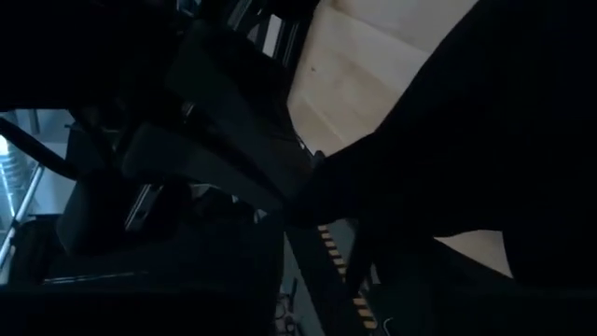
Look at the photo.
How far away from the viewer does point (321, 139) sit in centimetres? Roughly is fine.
45 cm.

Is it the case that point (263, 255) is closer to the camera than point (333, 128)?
Yes.

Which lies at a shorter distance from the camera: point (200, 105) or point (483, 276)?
Point (483, 276).

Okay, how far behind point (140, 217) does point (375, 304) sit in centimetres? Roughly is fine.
11 cm.

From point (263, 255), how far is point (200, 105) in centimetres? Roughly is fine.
7 cm.

